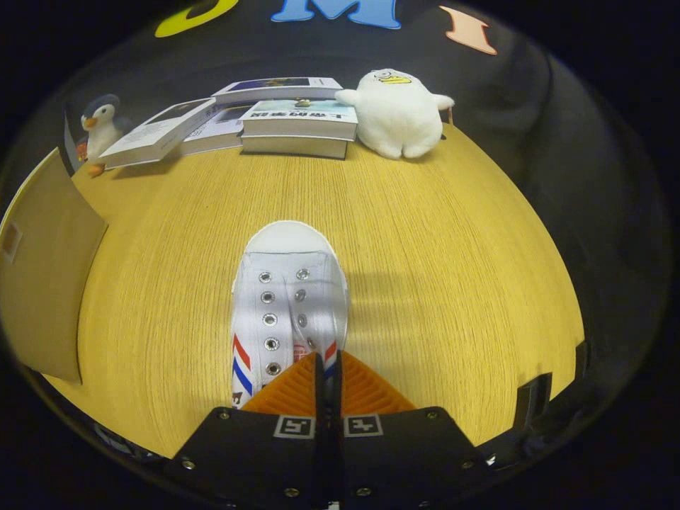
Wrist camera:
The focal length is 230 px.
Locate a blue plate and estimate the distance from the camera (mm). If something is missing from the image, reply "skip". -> skip
